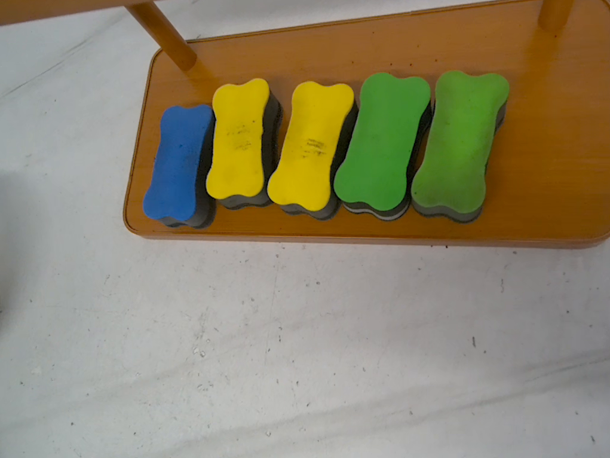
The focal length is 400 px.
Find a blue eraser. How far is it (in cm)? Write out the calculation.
Pixel: (177, 201)
Opposite edges: (178, 106), (178, 226)
Apparent size = 226 - 106 = 120 px
Actual size ~ 7.6 cm
Distance from the camera = focal length * actual size / apparent size = 400 * 7.6 / 120 = 25.3 cm
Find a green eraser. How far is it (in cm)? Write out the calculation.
Pixel: (448, 189)
Opposite edges: (443, 215), (475, 77)
Apparent size = sqrt((475 - 443)**2 + (215 - 77)**2) = 142 px
Actual size ~ 6.9 cm
Distance from the camera = focal length * actual size / apparent size = 400 * 6.9 / 142 = 19.4 cm
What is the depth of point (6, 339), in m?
0.290
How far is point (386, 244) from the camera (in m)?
0.235
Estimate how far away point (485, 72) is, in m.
0.234
